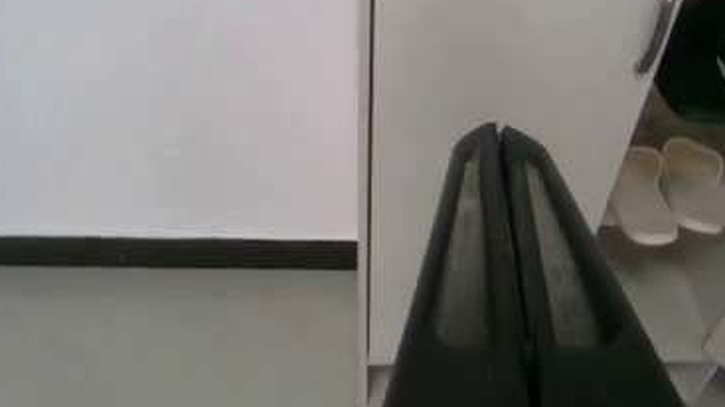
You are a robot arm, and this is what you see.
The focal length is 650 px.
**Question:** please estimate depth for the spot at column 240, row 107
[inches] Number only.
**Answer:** 33

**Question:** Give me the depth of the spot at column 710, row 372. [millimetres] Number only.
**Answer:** 806

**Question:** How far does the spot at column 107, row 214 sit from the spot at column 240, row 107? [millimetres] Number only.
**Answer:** 284

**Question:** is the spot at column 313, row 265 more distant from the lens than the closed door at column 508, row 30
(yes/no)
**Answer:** Yes

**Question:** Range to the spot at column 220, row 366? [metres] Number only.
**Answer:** 0.94

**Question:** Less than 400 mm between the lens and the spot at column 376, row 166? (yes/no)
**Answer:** No

